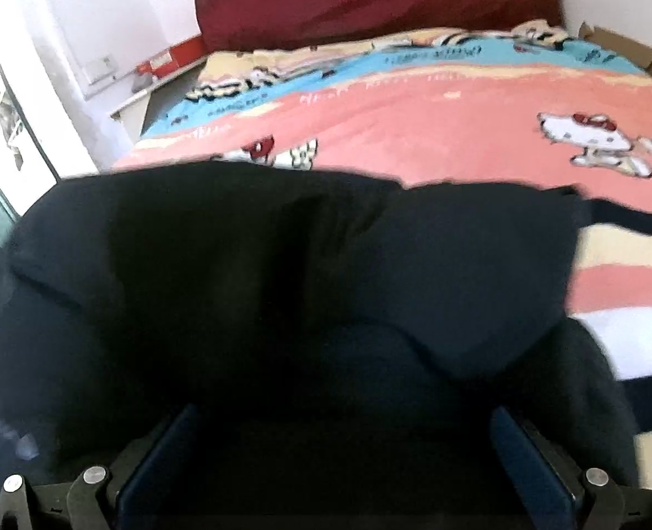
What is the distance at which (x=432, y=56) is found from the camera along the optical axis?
74.1 centimetres

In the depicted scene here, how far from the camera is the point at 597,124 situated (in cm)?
34.3

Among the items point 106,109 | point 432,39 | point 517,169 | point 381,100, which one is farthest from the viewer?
point 106,109

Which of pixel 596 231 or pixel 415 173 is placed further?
pixel 415 173

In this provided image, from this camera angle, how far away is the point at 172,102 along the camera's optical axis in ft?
3.89

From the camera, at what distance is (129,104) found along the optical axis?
1.07 m

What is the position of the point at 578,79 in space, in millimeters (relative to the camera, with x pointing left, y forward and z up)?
(-505, 475, 405)

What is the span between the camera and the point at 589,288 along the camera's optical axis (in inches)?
7.07

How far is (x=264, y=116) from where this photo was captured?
0.65 m

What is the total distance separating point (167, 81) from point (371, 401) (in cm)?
142.8

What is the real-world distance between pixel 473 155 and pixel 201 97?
1.03m

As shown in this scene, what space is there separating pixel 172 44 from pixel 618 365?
192.2 centimetres

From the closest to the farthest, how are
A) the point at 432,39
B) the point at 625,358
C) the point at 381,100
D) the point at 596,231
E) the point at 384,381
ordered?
the point at 384,381 < the point at 625,358 < the point at 596,231 < the point at 381,100 < the point at 432,39

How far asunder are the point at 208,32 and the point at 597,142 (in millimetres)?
1466

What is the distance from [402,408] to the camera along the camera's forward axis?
0.11m

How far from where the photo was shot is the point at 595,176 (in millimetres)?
261

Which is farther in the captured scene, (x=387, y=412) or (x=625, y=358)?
(x=625, y=358)

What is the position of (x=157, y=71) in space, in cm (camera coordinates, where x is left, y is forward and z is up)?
(71.0, 113.3, 82.8)

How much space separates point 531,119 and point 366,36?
98.0 centimetres

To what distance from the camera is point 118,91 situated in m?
1.09

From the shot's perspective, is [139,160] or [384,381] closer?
[384,381]

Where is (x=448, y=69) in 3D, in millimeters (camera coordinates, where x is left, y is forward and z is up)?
(-259, 626, 439)

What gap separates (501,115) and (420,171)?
0.20m
